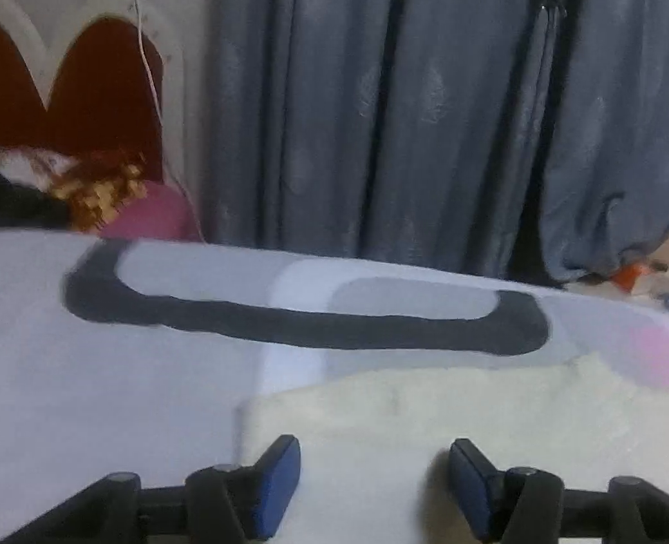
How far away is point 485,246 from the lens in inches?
44.31

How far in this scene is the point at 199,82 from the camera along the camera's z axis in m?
1.012

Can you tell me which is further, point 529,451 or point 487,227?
point 487,227

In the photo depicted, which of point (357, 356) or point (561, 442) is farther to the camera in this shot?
point (357, 356)

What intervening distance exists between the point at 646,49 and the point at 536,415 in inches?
41.07

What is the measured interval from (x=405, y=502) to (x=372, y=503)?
0.011 meters

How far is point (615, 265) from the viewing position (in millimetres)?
993

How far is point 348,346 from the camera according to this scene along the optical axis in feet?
0.653

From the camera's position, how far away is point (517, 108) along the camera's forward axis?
3.195 feet

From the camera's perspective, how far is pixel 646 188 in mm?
943

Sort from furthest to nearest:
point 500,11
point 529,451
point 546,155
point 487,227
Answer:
point 487,227 → point 546,155 → point 500,11 → point 529,451

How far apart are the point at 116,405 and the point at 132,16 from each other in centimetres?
108.0

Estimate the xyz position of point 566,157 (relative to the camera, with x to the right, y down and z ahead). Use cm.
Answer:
(50.8, -27.0, 96.5)

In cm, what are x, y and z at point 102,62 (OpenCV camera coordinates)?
(-54.9, -50.9, 96.4)

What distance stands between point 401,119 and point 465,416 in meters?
0.902

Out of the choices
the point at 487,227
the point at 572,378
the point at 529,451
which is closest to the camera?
the point at 529,451

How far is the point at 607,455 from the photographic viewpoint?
0.501ft

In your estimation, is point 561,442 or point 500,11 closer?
point 561,442

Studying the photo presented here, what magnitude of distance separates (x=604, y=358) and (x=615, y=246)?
928mm

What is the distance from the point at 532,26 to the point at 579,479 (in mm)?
1035

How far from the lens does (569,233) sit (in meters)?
1.024

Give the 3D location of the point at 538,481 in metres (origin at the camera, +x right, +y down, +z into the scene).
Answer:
(0.046, 0.047, 0.095)

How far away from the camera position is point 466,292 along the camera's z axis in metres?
0.246
